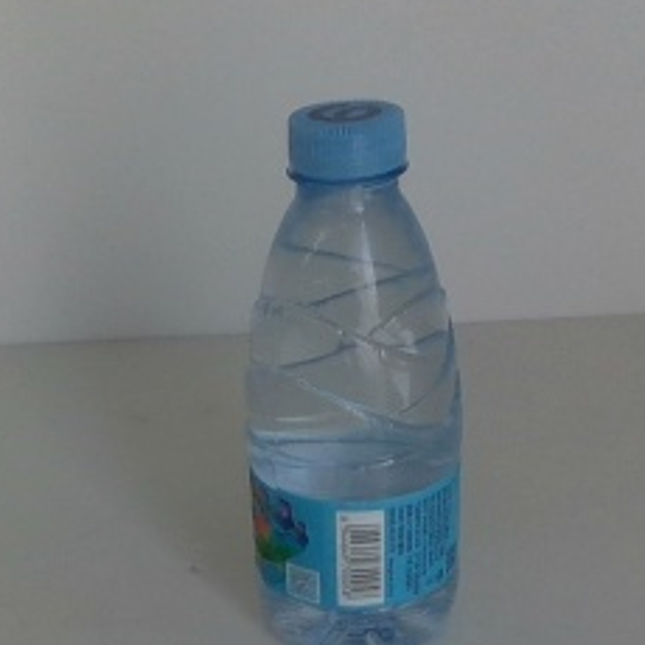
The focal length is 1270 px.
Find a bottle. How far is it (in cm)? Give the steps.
Location: (351, 332)
Edge pixels: (248, 379), (458, 379)
Apparent size = 458 - 248 = 210 px
Physical size: about 6.1 cm
Distance = focal length * physical size / apparent size = 1270 * 6.1 / 210 = 36.9 cm
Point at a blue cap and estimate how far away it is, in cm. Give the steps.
Location: (346, 136)
Edge pixels: (290, 141), (405, 141)
Apparent size = 405 - 290 = 115 px
Physical size: about 3.0 cm
Distance = focal length * physical size / apparent size = 1270 * 3.0 / 115 = 33.1 cm
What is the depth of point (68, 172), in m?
0.604
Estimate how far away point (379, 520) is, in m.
0.368
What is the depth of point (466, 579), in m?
0.440
